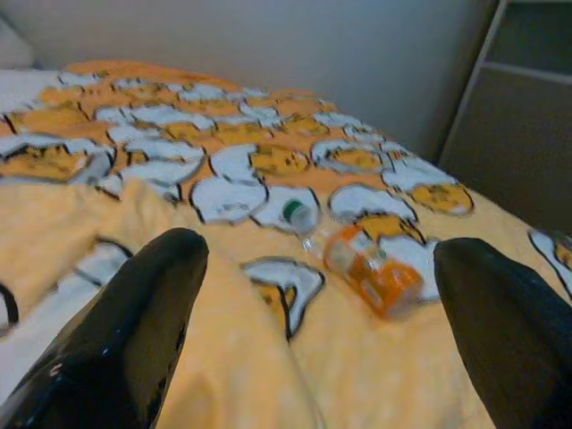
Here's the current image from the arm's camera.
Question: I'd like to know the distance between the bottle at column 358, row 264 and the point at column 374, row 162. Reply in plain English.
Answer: Around 0.407m.

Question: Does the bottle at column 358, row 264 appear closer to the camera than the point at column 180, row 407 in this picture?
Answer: no

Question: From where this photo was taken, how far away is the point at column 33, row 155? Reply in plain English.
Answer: It's roughly 0.527m from the lens.

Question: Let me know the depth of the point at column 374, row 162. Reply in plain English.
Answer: Maybe 0.737m.

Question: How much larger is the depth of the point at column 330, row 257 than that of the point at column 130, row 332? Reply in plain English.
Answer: The gap is 0.340m.

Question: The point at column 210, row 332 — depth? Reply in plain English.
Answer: The camera is 0.241m from the point at column 210, row 332.

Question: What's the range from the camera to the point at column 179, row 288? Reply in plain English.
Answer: It's 0.084m away.

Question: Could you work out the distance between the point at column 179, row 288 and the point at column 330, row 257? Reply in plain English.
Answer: approx 0.325m

